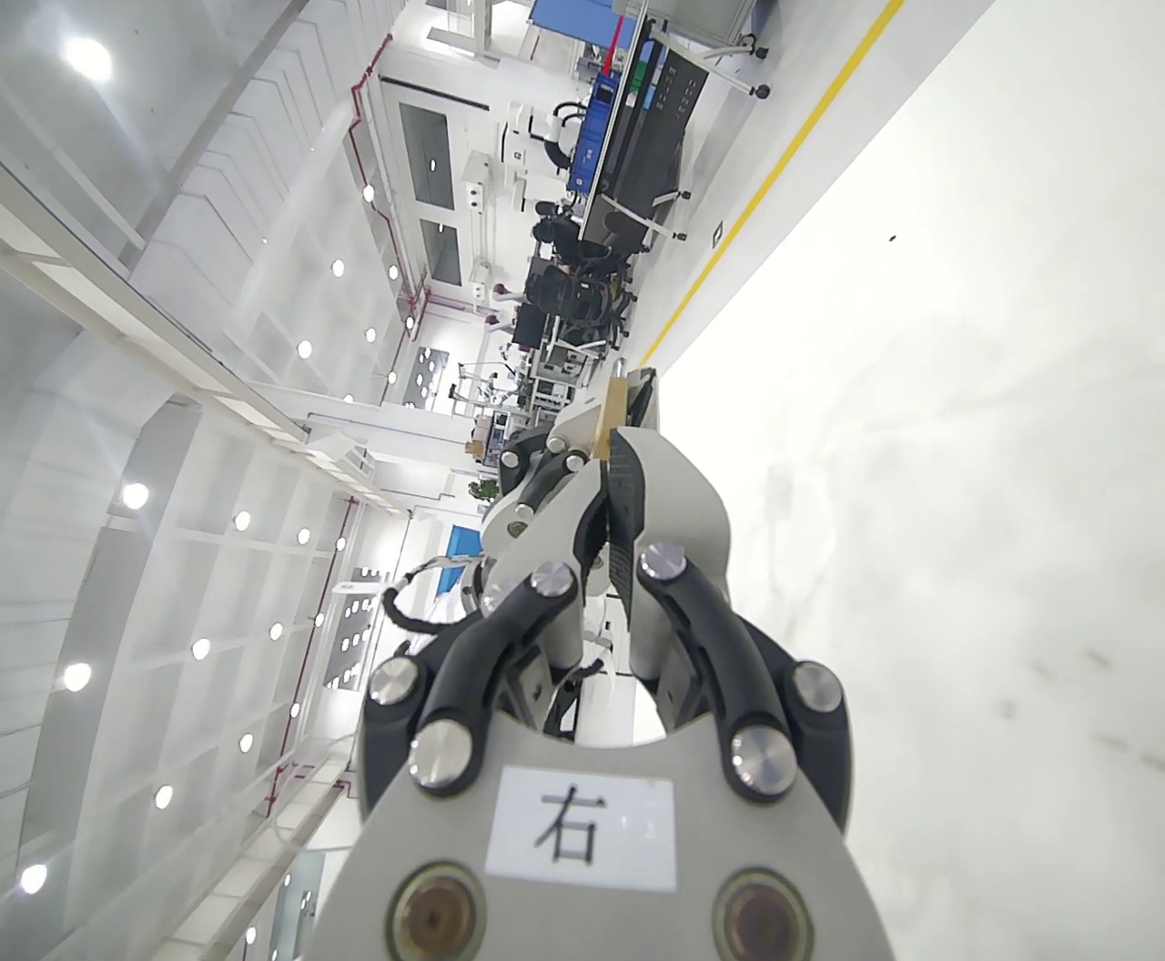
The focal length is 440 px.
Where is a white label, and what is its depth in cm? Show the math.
Position in the image: (560, 825)
Endpoints: (494, 820), (674, 837)
Apparent size = sqrt((674 - 494)**2 + (837 - 820)**2) = 181 px
Real size ~ 2.2 cm
Distance from the camera = focal length * real size / apparent size = 440 * 2.2 / 181 = 5.3 cm
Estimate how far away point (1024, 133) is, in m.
0.170
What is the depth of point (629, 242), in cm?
333.7
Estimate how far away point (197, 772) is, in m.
3.774
